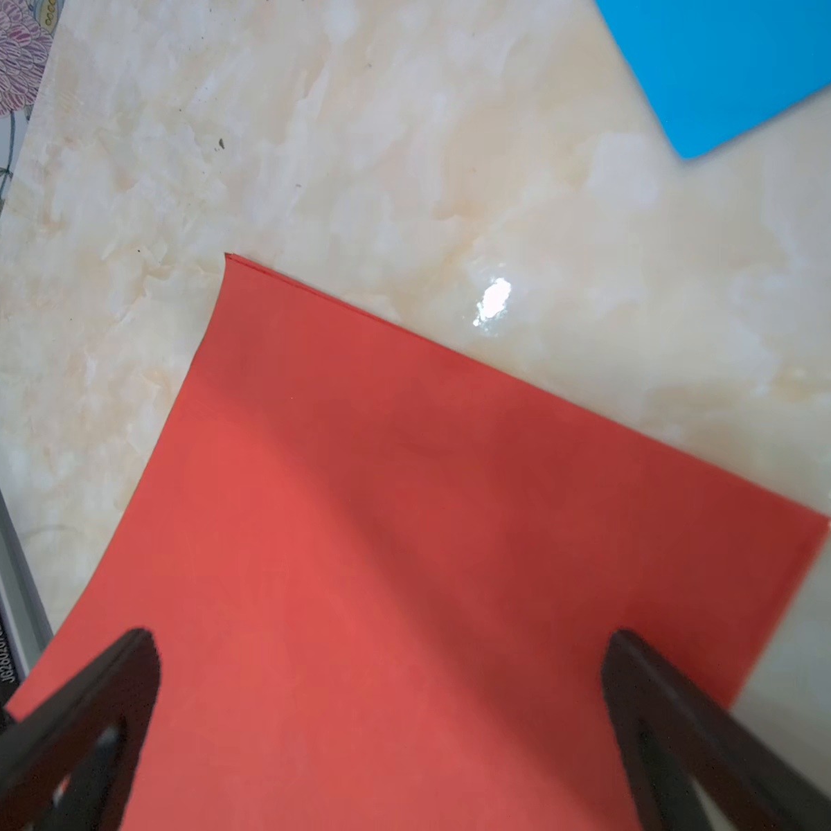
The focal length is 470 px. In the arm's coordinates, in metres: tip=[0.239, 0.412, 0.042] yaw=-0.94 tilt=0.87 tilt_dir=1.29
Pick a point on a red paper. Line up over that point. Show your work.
Red paper: at (392, 538)
Where the gripper would land: (444, 639)
Offset right in the image ≈ -0.015 m
Offset up in the image ≈ 0.022 m
Image right, in the arm's axes = (cos(yaw), sin(yaw)) = (cos(-0.94), sin(-0.94)) = (0.590, -0.808)
Image up, in the arm's axes = (-sin(yaw), cos(yaw)) = (0.808, 0.590)
Move = offset right * image right + offset up * image up = -0.015 * (0.590, -0.808) + 0.022 * (0.808, 0.590) = (0.009, 0.025) m
New position = tip + move = (0.239, 0.412) + (0.009, 0.025) = (0.248, 0.437) m
Length of the move = sqrt(0.009^2 + 0.025^2) = 0.027 m
Already lined up (within 0.02 m)? 0.027 >= 0.02, so no
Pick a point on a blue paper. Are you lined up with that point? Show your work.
Blue paper: at (725, 61)
Where the gripper would land: (444, 639)
Offset right in the image ≈ 0.068 m
Offset up in the image ≈ 0.117 m
Image right, in the arm's axes = (cos(yaw), sin(yaw)) = (cos(-0.94), sin(-0.94)) = (0.590, -0.808)
Image up, in the arm's axes = (-sin(yaw), cos(yaw)) = (0.808, 0.590)
Move = offset right * image right + offset up * image up = 0.068 * (0.590, -0.808) + 0.117 * (0.808, 0.590) = (0.135, 0.014) m
New position = tip + move = (0.239, 0.412) + (0.135, 0.014) = (0.374, 0.426) m
Length of the move = sqrt(0.135^2 + 0.014^2) = 0.136 m
Lined up (within 0.02 m)? 0.136 >= 0.02, so no
